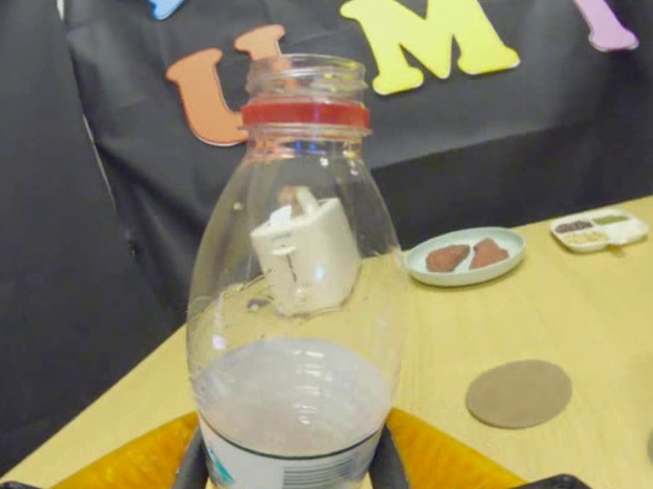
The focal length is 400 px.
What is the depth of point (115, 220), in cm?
89.6
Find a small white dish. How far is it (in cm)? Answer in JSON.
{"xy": [464, 276], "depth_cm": 48.1}
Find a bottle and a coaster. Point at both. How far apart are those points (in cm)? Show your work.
Bottle: at (298, 291), depth: about 8.6 cm
Coaster: at (519, 393), depth: about 27.2 cm
Gap across the image: about 22.8 cm
Depth gap = 27.2 - 8.6 = 18.6 cm
Straight-line distance = sqrt(gap across the image^2 + depth gap^2) = sqrt(22.8^2 + 18.6^2) = 29.4 cm
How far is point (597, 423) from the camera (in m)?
0.20
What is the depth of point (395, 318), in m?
0.10
